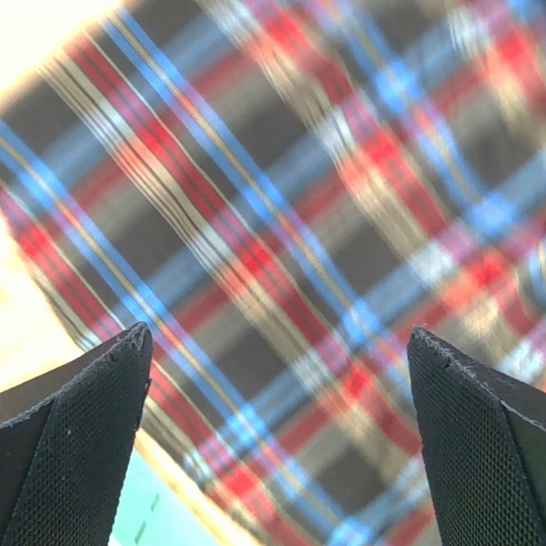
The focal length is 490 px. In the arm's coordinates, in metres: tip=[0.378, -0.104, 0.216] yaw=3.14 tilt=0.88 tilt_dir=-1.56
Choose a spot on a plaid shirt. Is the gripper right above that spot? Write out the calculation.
Plaid shirt: pixel (295, 177)
Where the gripper would land: (283, 305)
Offset right in the picture ≈ 0.008 m
Offset up in the picture ≈ 0.092 m
Picture right, in the arm's axes = (cos(yaw), sin(yaw)) = (cos(3.14), sin(3.14)) = (-1.000, 0.002)
Picture up, in the arm's axes = (-sin(yaw), cos(yaw)) = (-0.002, -1.000)
Move = offset right × picture right + offset up × picture up = 0.008 × (-1.000, 0.002) + 0.092 × (-0.002, -1.000) = (-0.008, -0.092) m
Target = tip + move = (0.378, -0.104) + (-0.008, -0.092) = (0.370, -0.196) m
Length of the move = √((-0.008)² + (-0.092)²) = 0.092 m
Lined up (within 0.02 m)? 0.092 ≥ 0.02, so no
